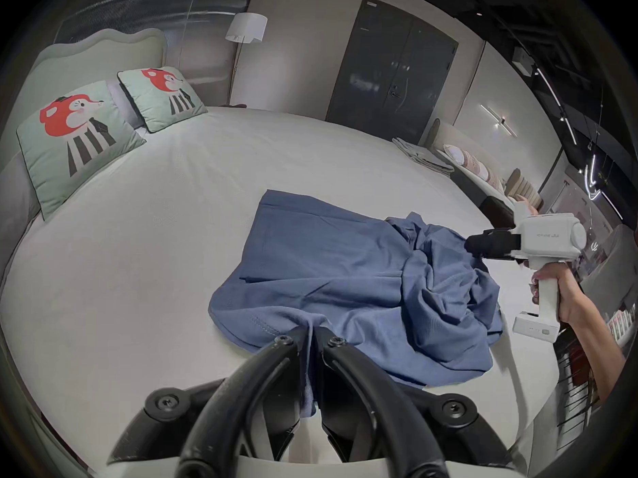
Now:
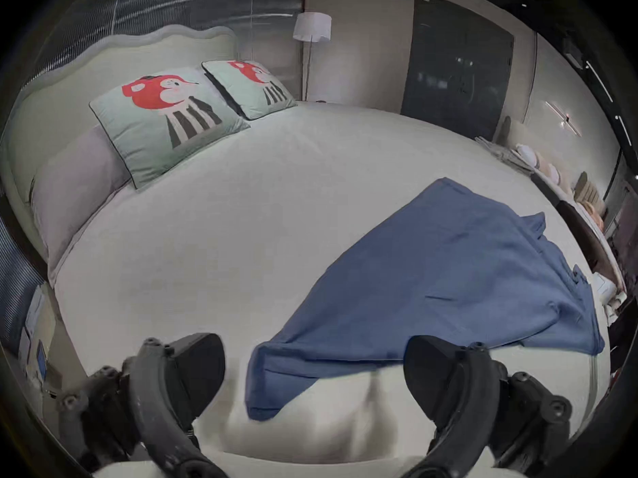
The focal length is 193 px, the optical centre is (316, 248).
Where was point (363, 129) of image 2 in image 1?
[251, 137]
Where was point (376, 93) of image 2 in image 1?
[303, 95]
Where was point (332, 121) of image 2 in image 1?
[225, 131]
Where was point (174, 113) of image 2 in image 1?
[74, 139]
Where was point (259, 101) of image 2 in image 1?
[163, 112]
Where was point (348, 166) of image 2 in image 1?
[201, 186]
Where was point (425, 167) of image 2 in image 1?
[294, 176]
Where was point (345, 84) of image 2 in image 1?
[272, 86]
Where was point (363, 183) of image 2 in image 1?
[204, 206]
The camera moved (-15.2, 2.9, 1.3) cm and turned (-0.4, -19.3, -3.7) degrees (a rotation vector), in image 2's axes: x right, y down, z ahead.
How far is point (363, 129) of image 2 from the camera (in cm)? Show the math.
Same point in image 1: (251, 137)
Lens distortion: too large to triangulate
Depth ≈ 54.8 cm
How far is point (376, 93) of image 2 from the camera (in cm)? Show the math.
Same point in image 1: (303, 95)
Lens distortion: too large to triangulate
Depth ≈ 190.1 cm
